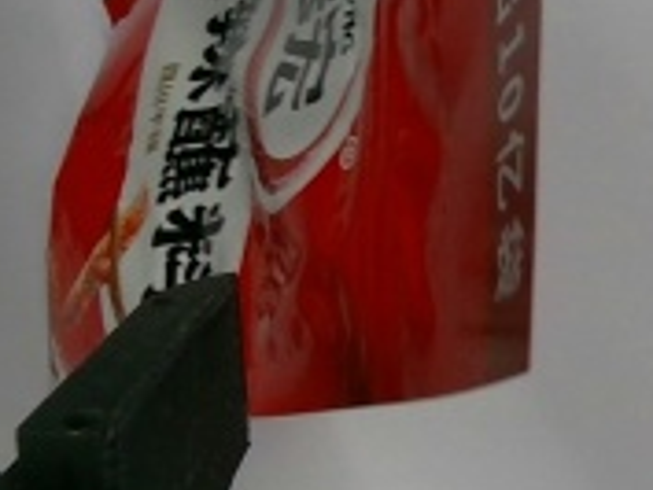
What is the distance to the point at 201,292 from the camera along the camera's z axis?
9.7 cm

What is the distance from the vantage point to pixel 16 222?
0.281m

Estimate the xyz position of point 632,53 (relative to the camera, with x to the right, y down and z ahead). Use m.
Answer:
(0.129, -0.081, 0.324)

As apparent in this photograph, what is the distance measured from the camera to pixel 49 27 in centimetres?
31.2

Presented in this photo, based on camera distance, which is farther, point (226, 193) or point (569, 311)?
point (569, 311)

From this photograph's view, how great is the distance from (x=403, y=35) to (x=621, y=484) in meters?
0.191

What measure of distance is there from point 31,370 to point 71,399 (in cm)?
20.1

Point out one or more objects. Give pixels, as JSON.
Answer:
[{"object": "pouch", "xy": [308, 108]}]

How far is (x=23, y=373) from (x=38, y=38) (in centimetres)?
12.5

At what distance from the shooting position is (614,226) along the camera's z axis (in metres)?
0.291

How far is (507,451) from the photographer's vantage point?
0.255 metres

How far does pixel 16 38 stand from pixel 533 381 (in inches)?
8.73

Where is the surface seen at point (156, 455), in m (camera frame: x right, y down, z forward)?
(-0.015, 0.019, 0.076)

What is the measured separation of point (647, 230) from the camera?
290 mm

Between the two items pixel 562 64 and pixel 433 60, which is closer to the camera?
pixel 433 60

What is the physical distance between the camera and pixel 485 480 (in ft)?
0.822

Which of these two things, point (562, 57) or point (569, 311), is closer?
point (569, 311)

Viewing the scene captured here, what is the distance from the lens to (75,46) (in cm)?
30.8
